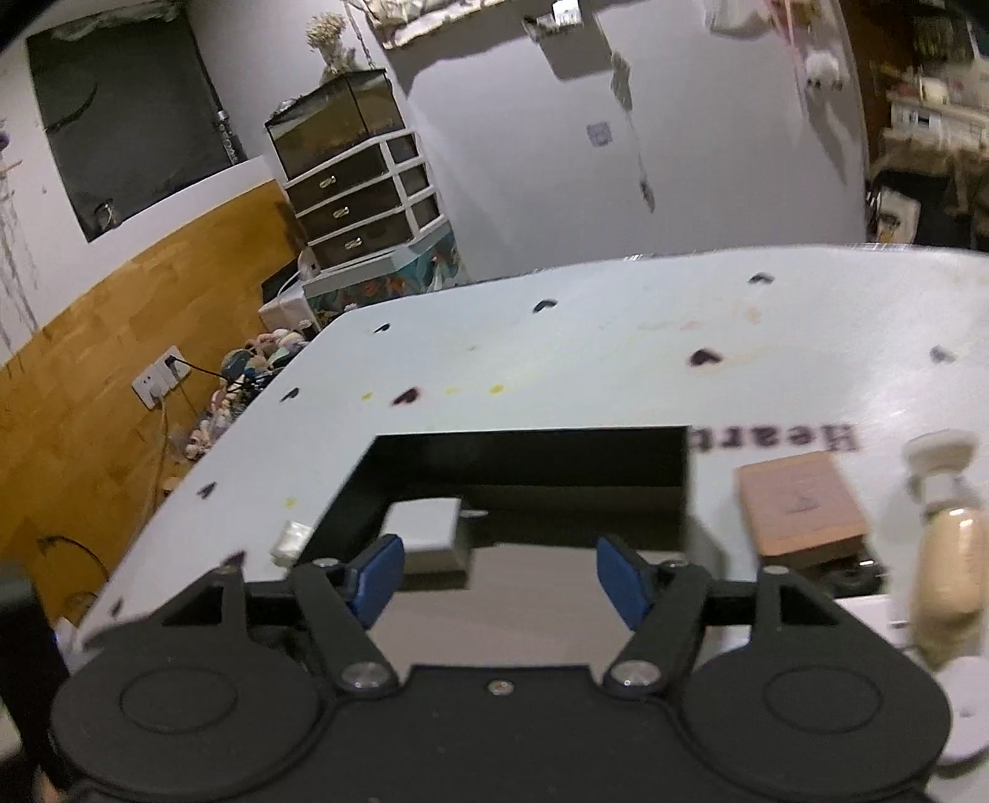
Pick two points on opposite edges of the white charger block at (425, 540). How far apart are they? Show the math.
True span ≈ 4.6 cm
Opposite edges: (422, 499), (428, 573)
Span in the image = √((428 - 422)² + (573 - 499)²) = 74 px
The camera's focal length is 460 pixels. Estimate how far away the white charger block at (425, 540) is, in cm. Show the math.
Depth = focal length × true span / span in the image = 460 × 4.6 / 74 = 28.6 cm
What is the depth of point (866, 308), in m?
0.34
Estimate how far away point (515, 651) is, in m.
0.22
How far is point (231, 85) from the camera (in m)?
0.99
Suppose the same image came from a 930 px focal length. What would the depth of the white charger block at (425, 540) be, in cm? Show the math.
Depth = focal length × true span / span in the image = 930 × 4.6 / 74 = 57.8 cm
